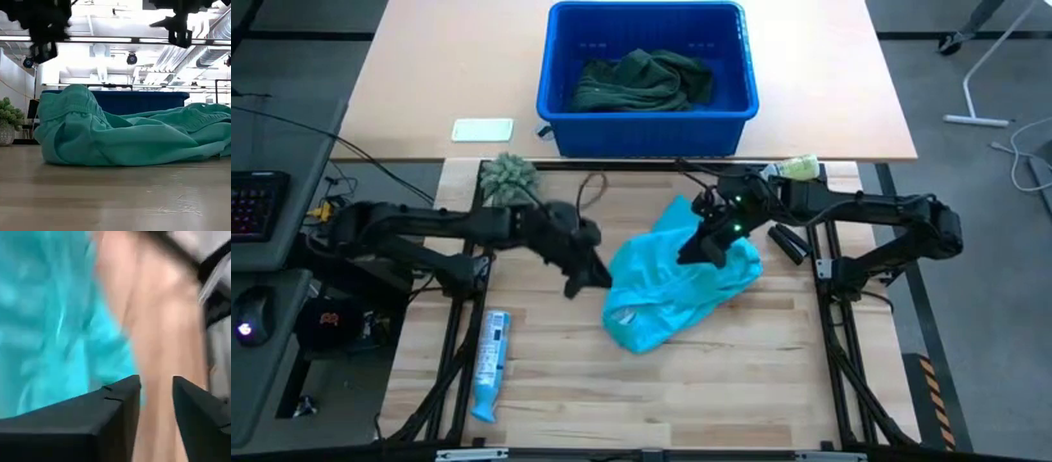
Q: The gripper needs to line up with the shirt at (7, 314); what side-to-side move does that take?
(a) right: 17.5 centimeters
(b) left: 17.5 centimeters
A: (b) left: 17.5 centimeters
Q: The shirt at (7, 314): how far in front of the fingers, along the direction the hand points?
(a) 49.6 centimeters
(b) 28.6 centimeters
(c) 16.5 centimeters
A: (c) 16.5 centimeters
